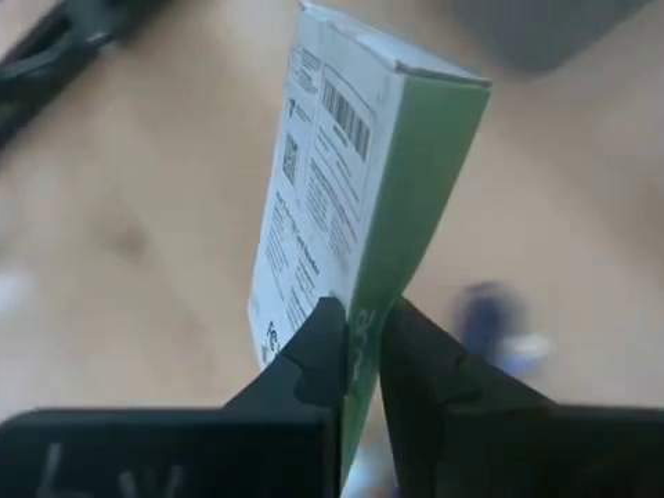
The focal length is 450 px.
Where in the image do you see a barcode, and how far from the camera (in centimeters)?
(346, 121), 9.8 centimeters

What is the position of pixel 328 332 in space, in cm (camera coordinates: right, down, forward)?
(-0.1, 1.5, 8.1)

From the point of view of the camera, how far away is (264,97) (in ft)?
1.117

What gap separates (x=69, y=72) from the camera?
0.407 meters

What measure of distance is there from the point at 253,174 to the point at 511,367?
0.210m

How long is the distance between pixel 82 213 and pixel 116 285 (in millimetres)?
77

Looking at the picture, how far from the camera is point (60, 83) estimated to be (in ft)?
1.336

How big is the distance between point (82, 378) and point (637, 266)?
0.371 m

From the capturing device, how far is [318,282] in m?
0.110

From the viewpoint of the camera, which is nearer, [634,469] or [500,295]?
[634,469]

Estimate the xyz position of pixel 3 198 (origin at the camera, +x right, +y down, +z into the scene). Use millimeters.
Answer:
(-306, -47, 394)

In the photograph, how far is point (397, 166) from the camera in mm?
84

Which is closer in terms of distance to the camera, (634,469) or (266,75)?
(634,469)

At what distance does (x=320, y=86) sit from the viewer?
0.113m

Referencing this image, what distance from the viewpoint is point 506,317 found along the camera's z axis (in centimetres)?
25.8

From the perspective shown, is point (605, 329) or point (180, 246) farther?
point (180, 246)

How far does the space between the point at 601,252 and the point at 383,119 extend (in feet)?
0.726

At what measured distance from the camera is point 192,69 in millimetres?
366
